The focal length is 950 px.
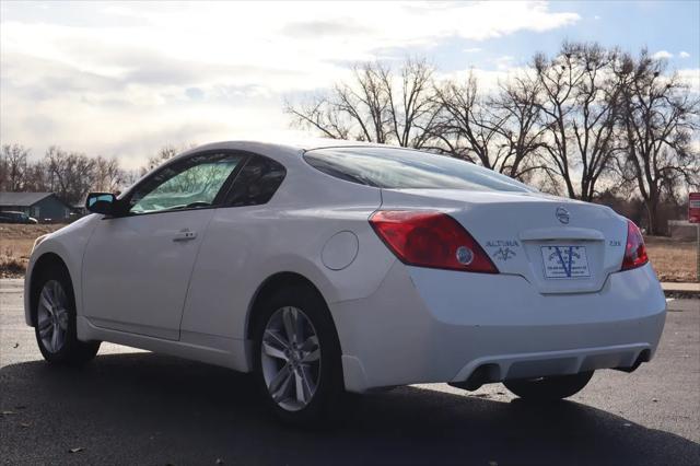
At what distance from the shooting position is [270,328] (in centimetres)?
510

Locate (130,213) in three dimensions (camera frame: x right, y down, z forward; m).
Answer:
(-1.49, -0.13, 6.45)

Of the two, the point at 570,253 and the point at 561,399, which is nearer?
the point at 570,253

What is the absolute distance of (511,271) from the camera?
4.56m

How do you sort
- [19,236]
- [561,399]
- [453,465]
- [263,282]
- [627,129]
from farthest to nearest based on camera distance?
[627,129]
[19,236]
[561,399]
[263,282]
[453,465]

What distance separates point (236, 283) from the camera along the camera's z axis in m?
5.30

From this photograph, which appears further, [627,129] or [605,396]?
[627,129]

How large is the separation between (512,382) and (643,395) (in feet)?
3.23

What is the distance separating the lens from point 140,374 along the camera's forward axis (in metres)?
6.95

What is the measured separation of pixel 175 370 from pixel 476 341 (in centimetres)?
337

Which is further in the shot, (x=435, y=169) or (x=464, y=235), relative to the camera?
(x=435, y=169)

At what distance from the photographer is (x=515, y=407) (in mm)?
5863

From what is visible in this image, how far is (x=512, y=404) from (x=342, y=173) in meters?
1.90

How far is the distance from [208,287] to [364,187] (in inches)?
45.7

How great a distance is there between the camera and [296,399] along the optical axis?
5020 millimetres

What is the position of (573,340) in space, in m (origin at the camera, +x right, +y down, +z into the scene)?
(1.10, 0.53, 4.67)

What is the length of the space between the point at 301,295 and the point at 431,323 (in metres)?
0.82

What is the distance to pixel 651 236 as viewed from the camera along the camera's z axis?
76062 millimetres

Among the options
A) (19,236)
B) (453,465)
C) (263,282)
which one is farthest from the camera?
(19,236)

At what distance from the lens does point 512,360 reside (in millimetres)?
4504

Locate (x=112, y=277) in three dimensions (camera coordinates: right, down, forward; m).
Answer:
(-1.58, 0.30, 6.34)

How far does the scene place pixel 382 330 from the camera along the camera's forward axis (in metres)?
4.49

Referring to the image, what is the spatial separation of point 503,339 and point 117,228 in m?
3.08
